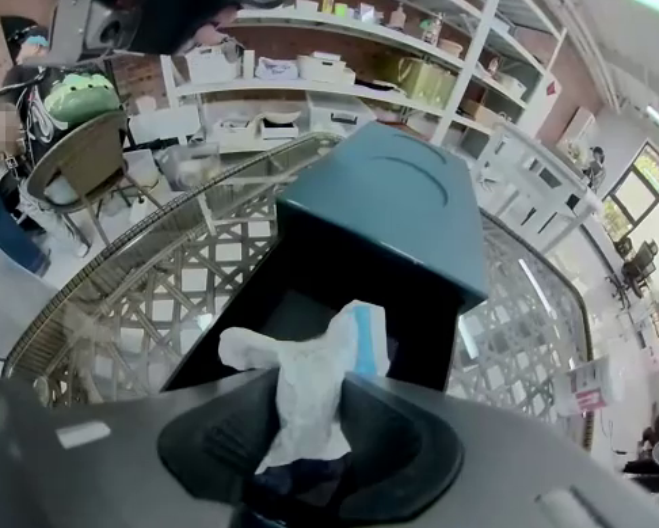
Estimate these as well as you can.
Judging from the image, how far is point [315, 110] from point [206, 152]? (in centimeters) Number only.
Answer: 72.5
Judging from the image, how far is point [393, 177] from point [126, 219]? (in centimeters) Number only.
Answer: 145.9
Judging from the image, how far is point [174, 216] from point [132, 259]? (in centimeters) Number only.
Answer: 6.7
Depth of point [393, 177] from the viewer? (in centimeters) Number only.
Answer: 17.2
